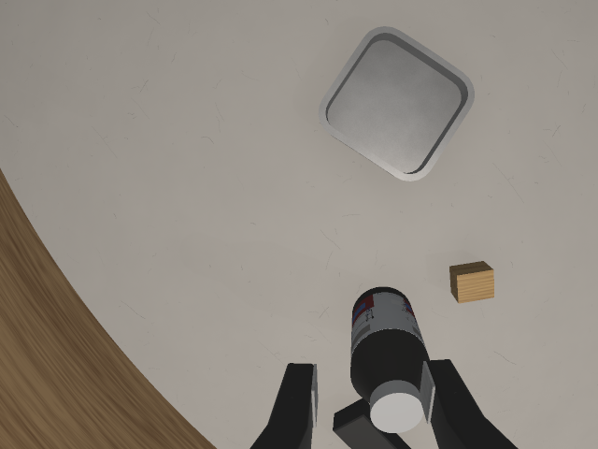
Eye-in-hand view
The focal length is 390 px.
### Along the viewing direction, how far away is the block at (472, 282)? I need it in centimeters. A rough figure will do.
29 cm

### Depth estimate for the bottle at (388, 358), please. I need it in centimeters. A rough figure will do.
22 cm

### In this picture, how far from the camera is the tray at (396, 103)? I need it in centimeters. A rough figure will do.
29 cm

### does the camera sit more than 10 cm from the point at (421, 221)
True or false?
True

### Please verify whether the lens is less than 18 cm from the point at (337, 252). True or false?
False

